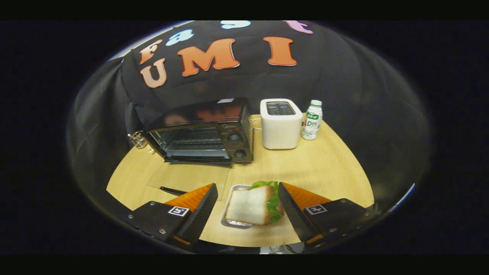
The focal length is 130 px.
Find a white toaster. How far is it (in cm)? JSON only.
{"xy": [280, 124], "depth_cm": 34.1}
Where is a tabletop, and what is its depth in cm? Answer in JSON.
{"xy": [321, 168], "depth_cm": 33.7}
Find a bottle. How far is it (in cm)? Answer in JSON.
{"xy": [312, 120], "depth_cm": 38.4}
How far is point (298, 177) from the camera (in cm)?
32.6
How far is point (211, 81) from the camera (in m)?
0.630
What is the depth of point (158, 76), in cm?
57.8
